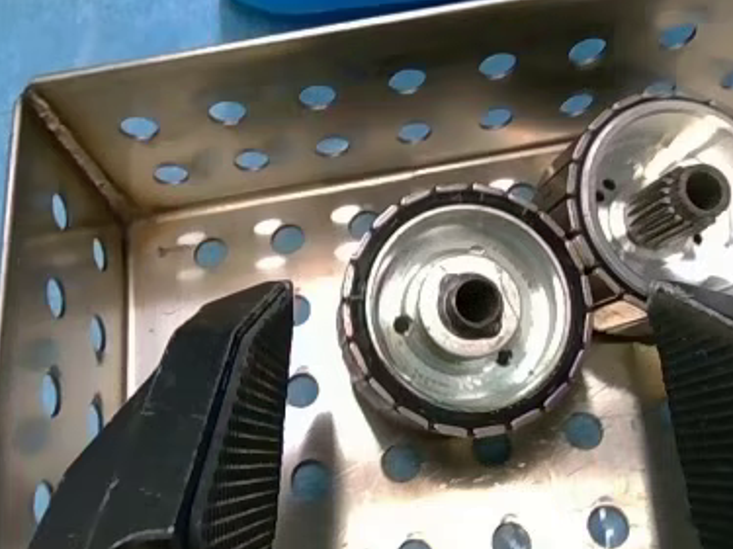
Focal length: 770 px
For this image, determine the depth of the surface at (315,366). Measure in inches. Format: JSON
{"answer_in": 5.2}
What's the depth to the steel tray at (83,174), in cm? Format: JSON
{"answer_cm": 12.8}
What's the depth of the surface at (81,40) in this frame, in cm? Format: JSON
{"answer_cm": 16.8}
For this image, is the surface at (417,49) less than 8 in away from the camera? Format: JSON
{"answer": true}
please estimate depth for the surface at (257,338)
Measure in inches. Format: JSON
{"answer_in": 3.4}
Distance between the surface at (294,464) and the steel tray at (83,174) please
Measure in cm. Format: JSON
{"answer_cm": 5.9}
